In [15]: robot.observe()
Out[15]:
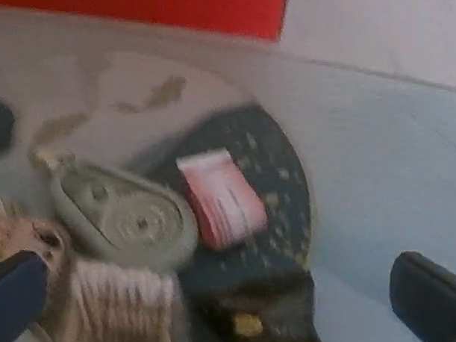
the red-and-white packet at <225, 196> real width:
0.030 m
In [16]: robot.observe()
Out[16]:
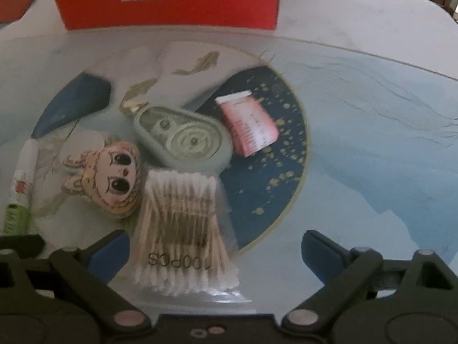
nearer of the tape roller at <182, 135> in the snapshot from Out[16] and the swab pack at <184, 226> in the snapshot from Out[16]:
the swab pack
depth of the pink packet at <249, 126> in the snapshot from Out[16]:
0.196 m
